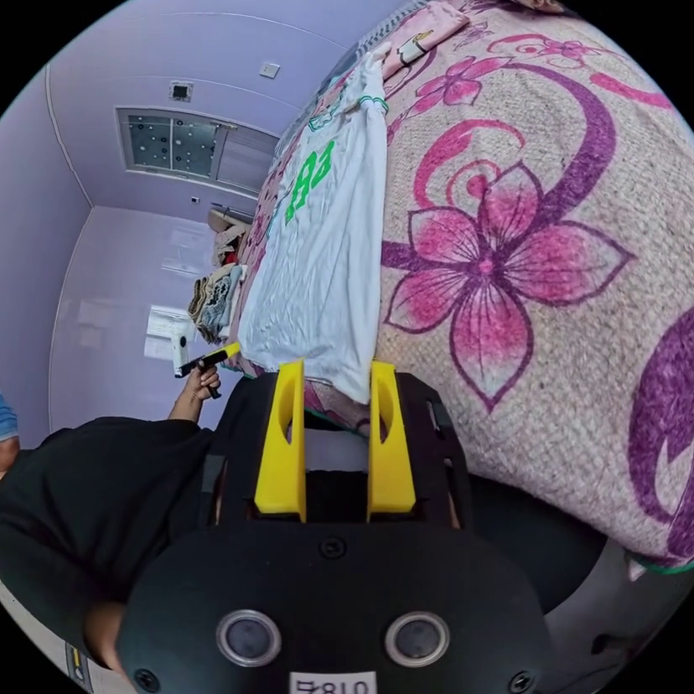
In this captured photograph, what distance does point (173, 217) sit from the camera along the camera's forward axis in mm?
2260

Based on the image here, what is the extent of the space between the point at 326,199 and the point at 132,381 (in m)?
3.04

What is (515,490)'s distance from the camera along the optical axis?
104mm

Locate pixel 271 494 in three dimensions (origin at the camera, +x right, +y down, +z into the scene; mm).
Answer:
(-22, 42, 57)

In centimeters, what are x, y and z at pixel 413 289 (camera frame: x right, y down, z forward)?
(4.4, -3.8, 15.0)

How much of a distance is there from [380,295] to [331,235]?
0.14 m

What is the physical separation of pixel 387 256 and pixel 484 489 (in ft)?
0.58

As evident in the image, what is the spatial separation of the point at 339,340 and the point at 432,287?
0.11 meters

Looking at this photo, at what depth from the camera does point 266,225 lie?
0.79m

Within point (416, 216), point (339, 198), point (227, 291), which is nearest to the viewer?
point (416, 216)

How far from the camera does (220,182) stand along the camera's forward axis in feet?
6.00

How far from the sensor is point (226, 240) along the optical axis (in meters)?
2.31

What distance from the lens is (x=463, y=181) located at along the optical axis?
12.6 cm

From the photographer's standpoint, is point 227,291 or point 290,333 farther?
point 227,291

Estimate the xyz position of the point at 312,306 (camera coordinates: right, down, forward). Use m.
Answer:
(-0.041, -0.048, 0.276)

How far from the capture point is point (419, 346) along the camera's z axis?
0.482 feet

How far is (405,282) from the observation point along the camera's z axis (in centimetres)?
15.6

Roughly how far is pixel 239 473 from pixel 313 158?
62.1cm

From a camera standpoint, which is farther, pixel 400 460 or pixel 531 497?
pixel 531 497

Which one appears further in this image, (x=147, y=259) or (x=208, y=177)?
(x=147, y=259)

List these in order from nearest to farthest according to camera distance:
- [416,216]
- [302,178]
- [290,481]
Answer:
[290,481] → [416,216] → [302,178]

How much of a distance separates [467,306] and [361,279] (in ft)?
0.31

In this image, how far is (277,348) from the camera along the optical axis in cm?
38.4
